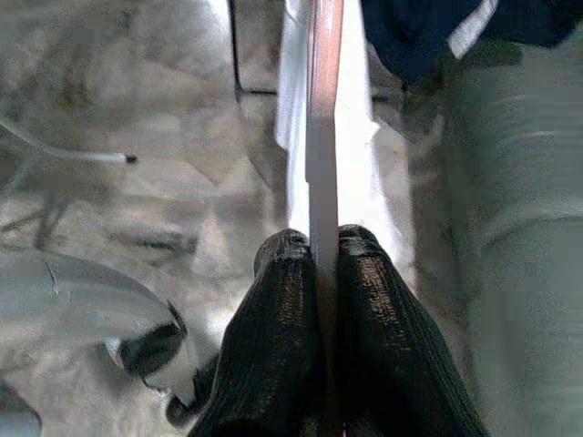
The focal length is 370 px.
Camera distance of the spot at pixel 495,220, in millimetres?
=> Approximately 551mm
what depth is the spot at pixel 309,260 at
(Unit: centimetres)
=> Approximately 7.4cm
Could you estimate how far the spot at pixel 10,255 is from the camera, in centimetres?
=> Approximately 32.8cm
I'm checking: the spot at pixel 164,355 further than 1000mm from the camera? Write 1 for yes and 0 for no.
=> 0
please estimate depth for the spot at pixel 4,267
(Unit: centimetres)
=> Approximately 31.4cm
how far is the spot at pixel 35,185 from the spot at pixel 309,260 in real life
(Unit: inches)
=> Approximately 49.9in
